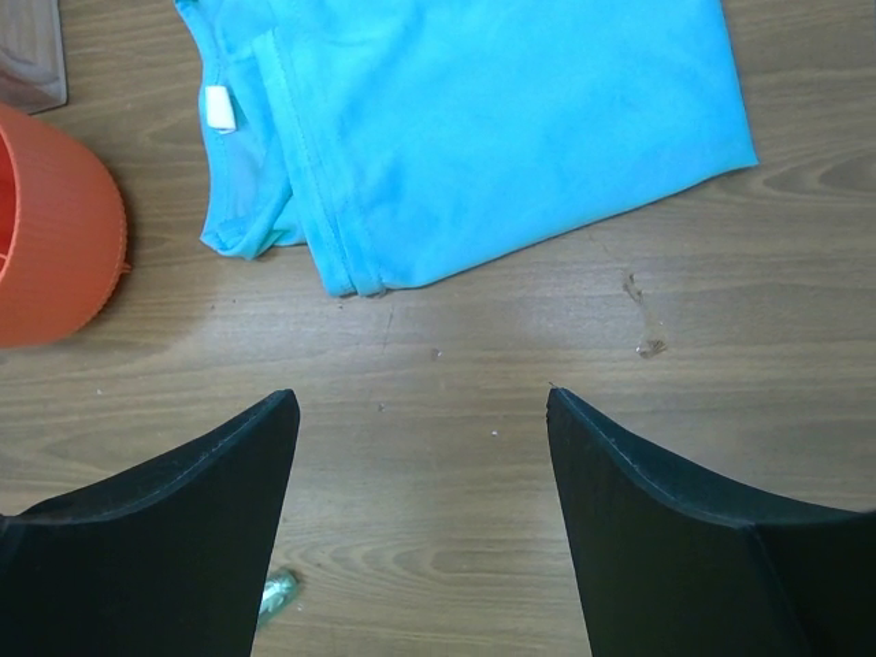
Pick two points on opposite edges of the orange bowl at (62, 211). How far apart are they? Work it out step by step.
Physical size ~ 12.2 cm
Opposite edges: (63, 133), (63, 337)
Size in pixels = 337 - 133 = 204 px
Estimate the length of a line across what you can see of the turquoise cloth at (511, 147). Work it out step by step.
Physical size ~ 32.7 cm
Opposite edges: (207, 147), (752, 147)
Size in pixels = 752 - 207 = 545 px
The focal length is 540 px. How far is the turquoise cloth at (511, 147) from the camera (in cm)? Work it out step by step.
Depth = focal length * physical size / size in pixels = 540 * 32.7 / 545 = 32.4 cm
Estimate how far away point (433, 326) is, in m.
0.328
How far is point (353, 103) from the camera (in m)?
0.318
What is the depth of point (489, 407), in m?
0.320
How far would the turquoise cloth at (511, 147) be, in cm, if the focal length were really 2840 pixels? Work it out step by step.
Depth = focal length * physical size / size in pixels = 2840 * 32.7 / 545 = 170.4 cm
